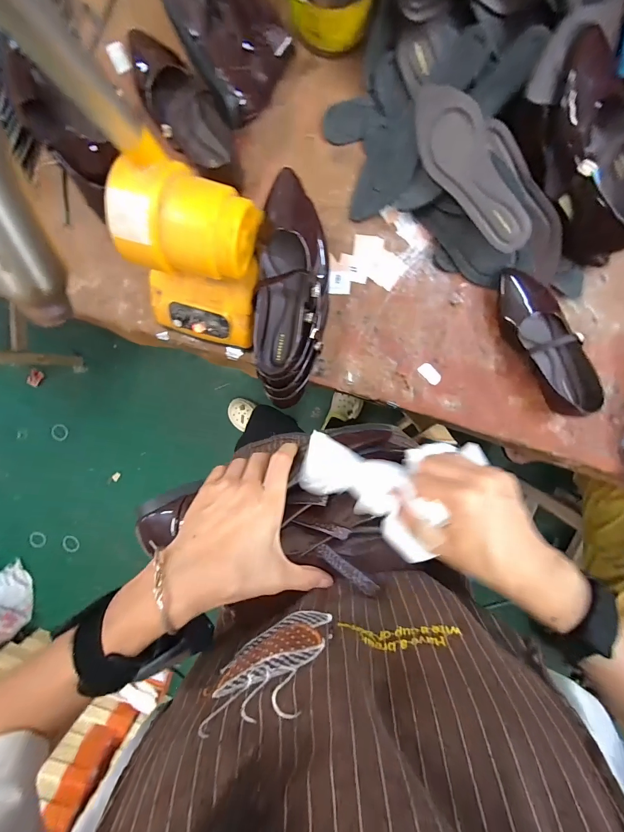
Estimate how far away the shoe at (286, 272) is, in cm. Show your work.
Edges: (295, 173), (279, 408)
Physical size parallel to the image plane ≈ 36.0 cm
Apparent size = √((295 - 279)² + (408 - 173)²) = 236 px
Focal length ≈ 340 px
Distance from the camera = focal length · physical size / apparent size = 340 · 36.0 / 236 = 51.9 cm
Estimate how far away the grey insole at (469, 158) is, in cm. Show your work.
Edges: (429, 83), (504, 253)
Physical size parallel to the image plane ≈ 25.9 cm
Apparent size = √((504 - 429)² + (253 - 83)²) = 186 px
Distance from the camera = focal length · physical size / apparent size = 340 · 25.9 / 186 = 47.3 cm
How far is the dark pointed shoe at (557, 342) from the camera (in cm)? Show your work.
Edges: (503, 271), (590, 414)
Physical size parallel to the image plane ≈ 26.8 cm
Apparent size = √((590 - 503)² + (414 - 271)²) = 167 px
Distance from the camera = focal length · physical size / apparent size = 340 · 26.8 / 167 = 54.6 cm
